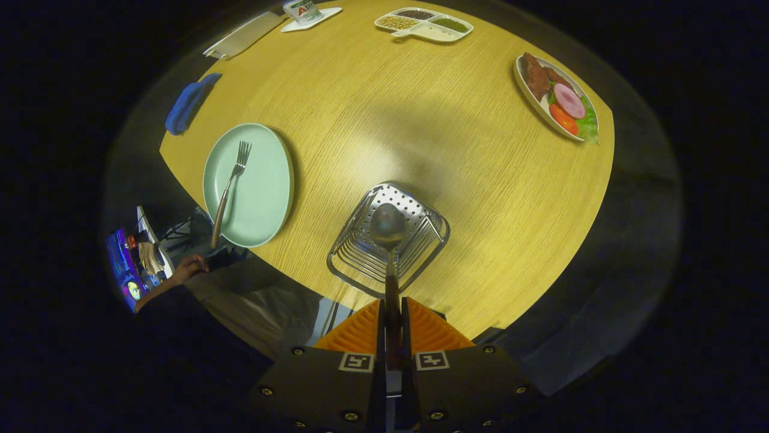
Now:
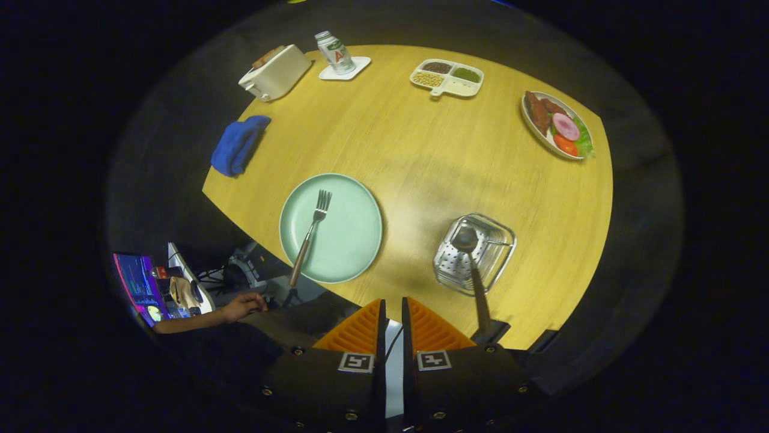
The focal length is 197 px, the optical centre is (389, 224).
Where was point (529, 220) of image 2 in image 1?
[492, 197]
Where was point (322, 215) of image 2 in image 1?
[241, 169]
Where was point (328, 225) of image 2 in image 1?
[246, 180]
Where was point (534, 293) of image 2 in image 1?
[480, 286]
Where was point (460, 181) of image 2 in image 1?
[403, 133]
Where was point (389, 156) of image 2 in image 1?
[319, 100]
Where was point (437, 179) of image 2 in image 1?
[372, 128]
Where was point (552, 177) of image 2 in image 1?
[536, 149]
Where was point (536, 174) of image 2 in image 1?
[514, 140]
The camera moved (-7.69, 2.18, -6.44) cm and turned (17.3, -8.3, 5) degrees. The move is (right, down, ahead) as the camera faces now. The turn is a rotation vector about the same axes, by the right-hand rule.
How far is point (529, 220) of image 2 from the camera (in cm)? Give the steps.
Same point in image 1: (492, 197)
Lens distortion: too large to triangulate
Estimated depth ≈ 27.7 cm
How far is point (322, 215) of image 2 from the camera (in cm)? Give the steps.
Same point in image 1: (241, 169)
Lens distortion: too large to triangulate
Estimated depth ≈ 34.5 cm
